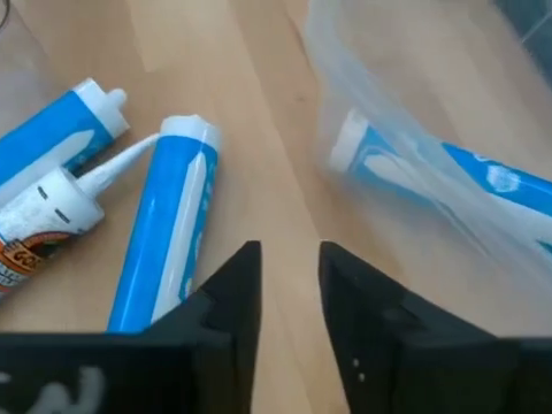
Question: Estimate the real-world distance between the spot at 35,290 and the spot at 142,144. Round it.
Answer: 14 centimetres

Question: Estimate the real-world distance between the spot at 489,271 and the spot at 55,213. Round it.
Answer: 32 centimetres

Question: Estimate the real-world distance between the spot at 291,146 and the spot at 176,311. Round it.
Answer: 26 centimetres

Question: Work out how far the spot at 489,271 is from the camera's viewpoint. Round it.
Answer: 30 centimetres

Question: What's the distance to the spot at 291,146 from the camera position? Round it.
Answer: 32 centimetres

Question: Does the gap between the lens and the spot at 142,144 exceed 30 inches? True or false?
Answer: false

